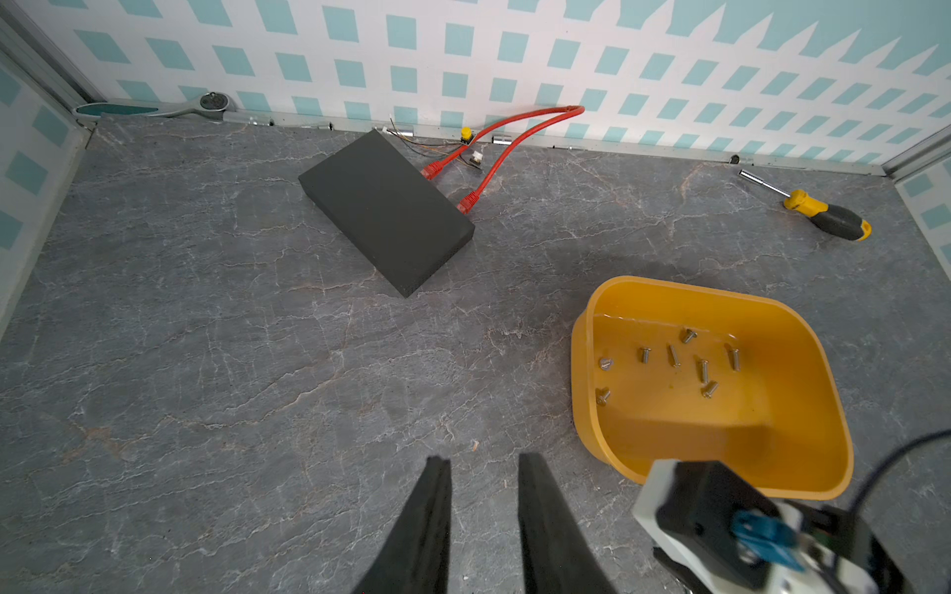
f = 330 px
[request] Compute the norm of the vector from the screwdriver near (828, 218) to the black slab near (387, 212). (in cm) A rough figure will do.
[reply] Approximately 59 cm.
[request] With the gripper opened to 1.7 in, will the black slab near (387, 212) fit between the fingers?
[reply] No
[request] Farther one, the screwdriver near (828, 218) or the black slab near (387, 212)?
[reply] Probably the screwdriver.
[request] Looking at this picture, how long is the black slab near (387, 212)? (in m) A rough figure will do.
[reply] Roughly 0.16 m.
